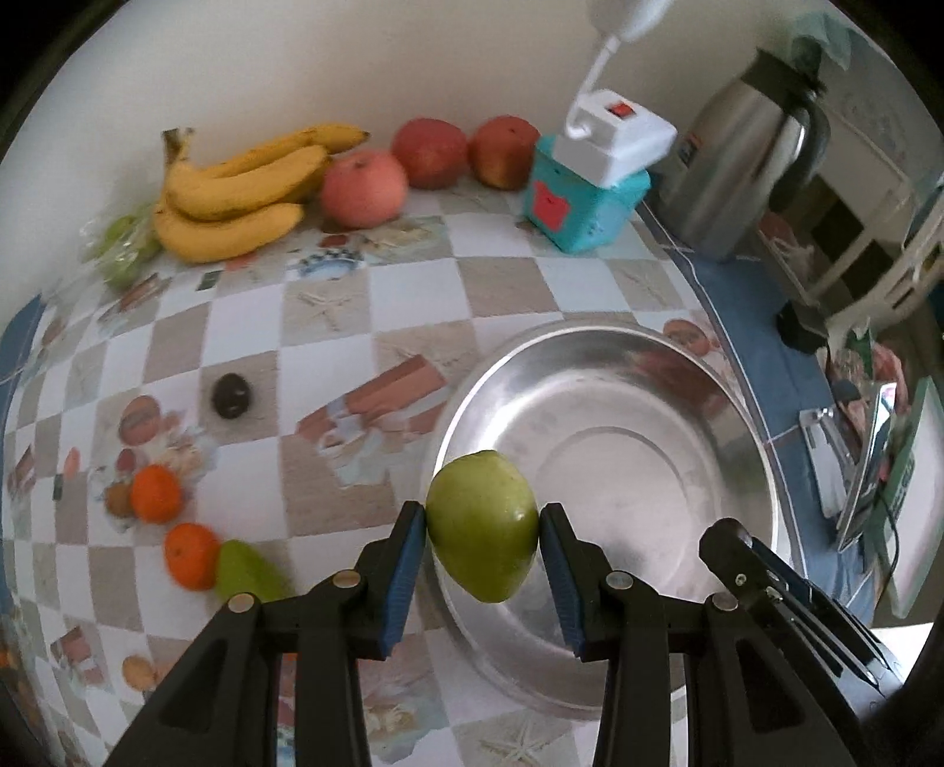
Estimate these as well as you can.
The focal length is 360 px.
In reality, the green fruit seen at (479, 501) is 3.7 centimeters wide.
